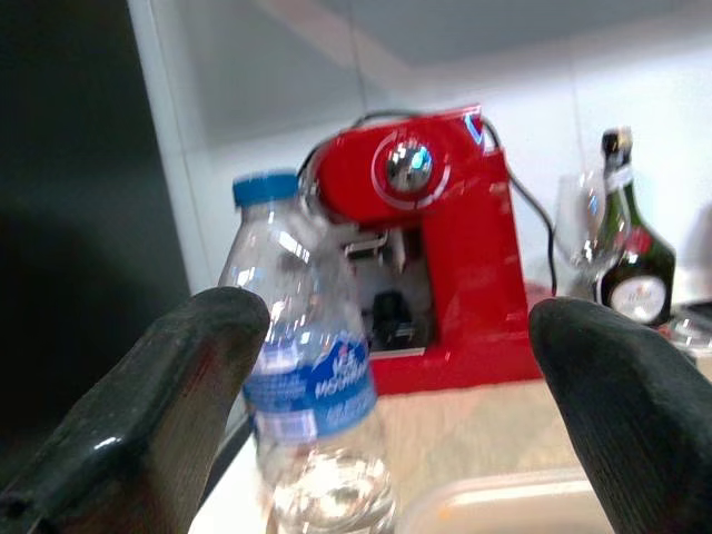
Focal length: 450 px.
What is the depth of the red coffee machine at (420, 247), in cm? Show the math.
Physical size ≈ 26.8 cm
Endpoints: (398, 122), (446, 388)
Size in the image = √((446 - 398)² + (388 - 122)²) = 270 px
Depth = focal length · physical size / size in the image = 450 · 26.8 / 270 = 44.7 cm
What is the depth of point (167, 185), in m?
0.620
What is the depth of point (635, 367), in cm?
6.7
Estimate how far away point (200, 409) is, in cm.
7.1
